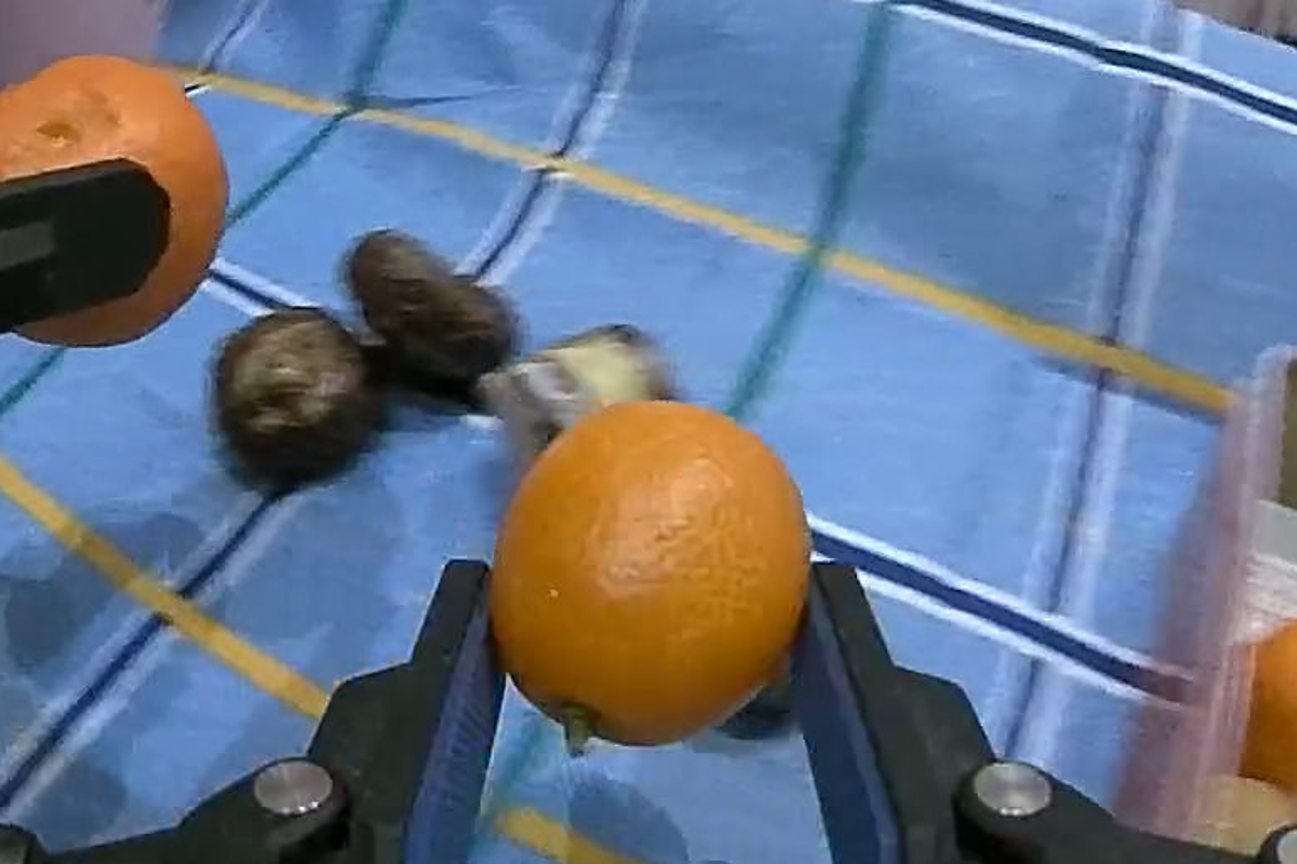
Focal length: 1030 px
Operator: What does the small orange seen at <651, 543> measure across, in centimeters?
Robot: 3.3 cm.
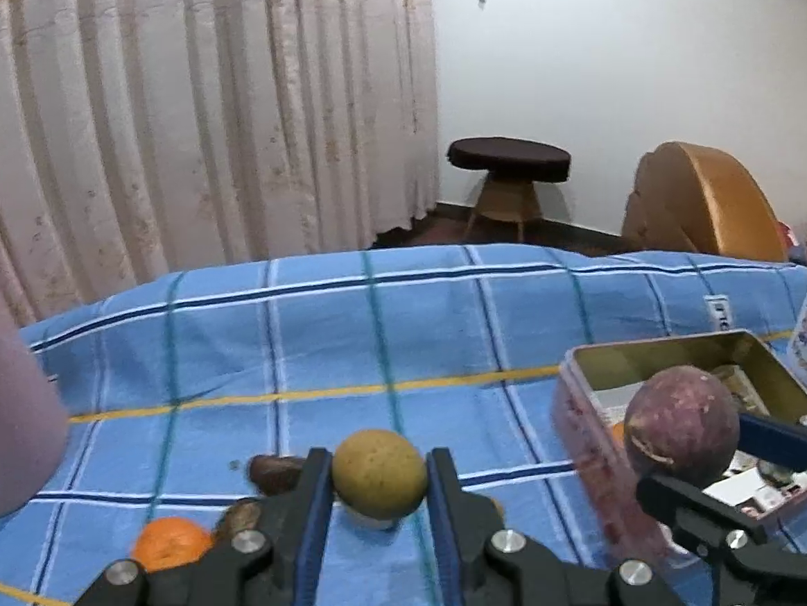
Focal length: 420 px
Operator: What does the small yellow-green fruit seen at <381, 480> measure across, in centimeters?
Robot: 2.7 cm.
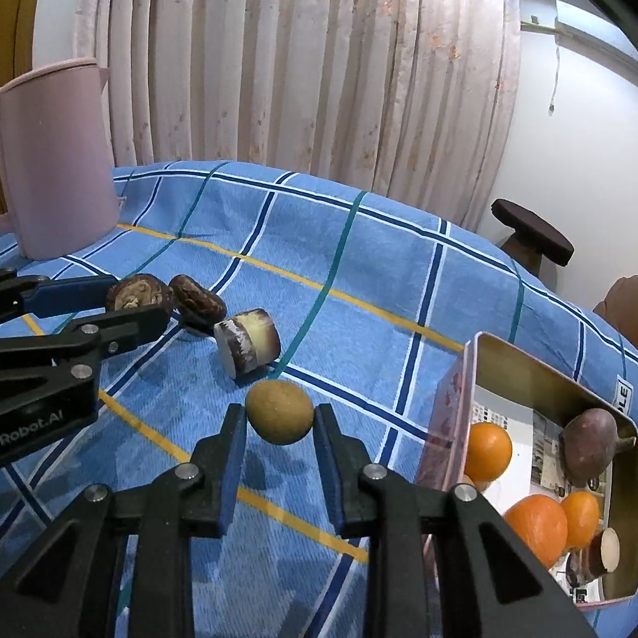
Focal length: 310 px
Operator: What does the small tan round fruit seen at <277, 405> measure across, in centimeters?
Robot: 2.5 cm.
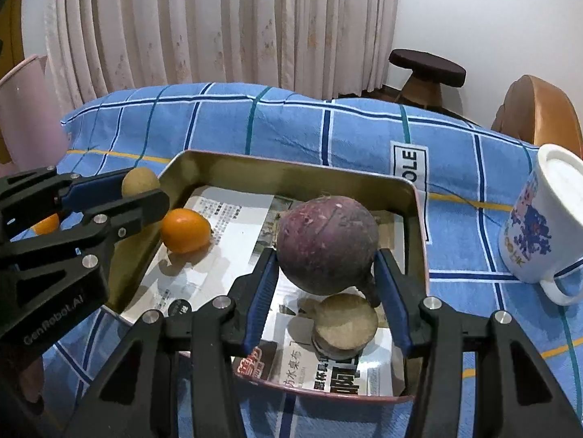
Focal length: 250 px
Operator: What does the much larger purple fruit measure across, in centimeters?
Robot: 4.3 cm.
